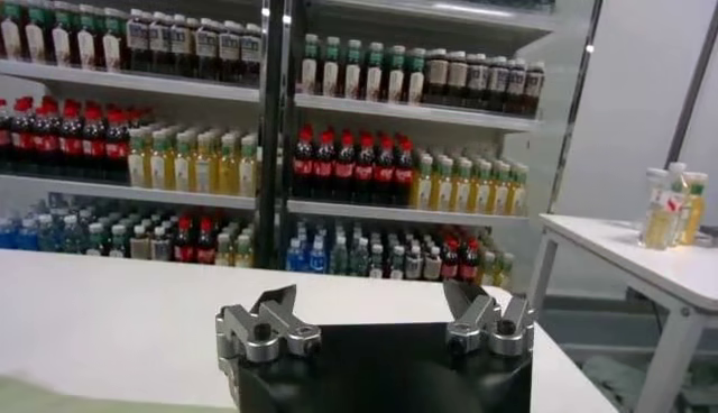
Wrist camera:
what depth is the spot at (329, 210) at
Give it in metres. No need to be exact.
Its depth is about 1.3 meters.
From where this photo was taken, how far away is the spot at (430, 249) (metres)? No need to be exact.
I'd estimate 1.4 meters.
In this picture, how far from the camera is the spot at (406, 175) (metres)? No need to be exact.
The camera is 1.3 meters from the spot at (406, 175).
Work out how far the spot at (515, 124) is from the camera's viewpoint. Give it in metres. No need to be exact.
Its depth is about 1.3 meters.
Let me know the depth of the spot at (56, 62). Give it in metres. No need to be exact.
Looks like 1.2 meters.
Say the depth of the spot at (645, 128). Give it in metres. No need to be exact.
The spot at (645, 128) sits about 2.0 meters away.
